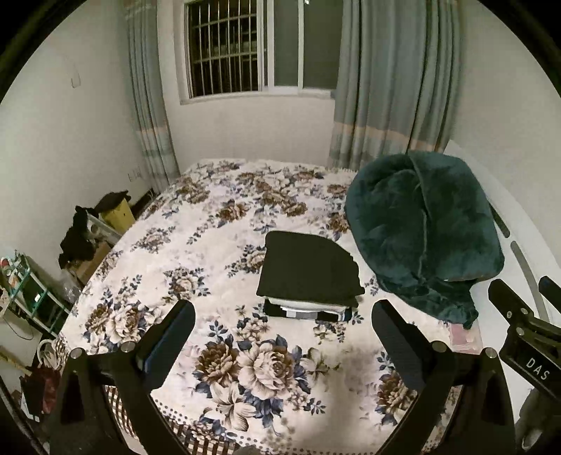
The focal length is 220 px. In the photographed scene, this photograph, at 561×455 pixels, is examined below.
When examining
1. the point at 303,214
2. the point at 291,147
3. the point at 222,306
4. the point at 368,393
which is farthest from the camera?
the point at 291,147

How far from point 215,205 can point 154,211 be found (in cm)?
40.6

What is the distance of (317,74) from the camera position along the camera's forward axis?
127.7cm

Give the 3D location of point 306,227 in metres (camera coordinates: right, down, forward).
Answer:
(0.114, -0.051, 1.007)

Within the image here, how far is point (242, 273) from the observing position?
82.1 centimetres

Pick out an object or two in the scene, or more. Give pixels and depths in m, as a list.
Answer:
- yellow box [119,214]: 1.414 m
- floral bed [217,265]: 0.843 m
- bulky dark green plush blanket [424,227]: 0.767 m
- folded black garment [308,267]: 0.666 m

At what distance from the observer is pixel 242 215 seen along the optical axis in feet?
3.53

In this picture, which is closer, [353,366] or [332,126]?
[353,366]

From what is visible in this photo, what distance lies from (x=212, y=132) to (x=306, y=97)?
0.87 meters

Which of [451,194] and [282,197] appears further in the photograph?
[282,197]

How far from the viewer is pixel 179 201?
1.18 metres

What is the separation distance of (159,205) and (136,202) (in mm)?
1051

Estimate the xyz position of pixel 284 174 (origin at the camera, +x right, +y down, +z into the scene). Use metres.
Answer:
(0.010, -0.413, 1.351)

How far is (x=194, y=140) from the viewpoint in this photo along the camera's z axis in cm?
174.2

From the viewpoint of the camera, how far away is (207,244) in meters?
0.93

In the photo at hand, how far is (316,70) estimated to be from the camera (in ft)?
4.11

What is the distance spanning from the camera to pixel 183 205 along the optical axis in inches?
45.24

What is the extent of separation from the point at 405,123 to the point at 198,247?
1.55 metres
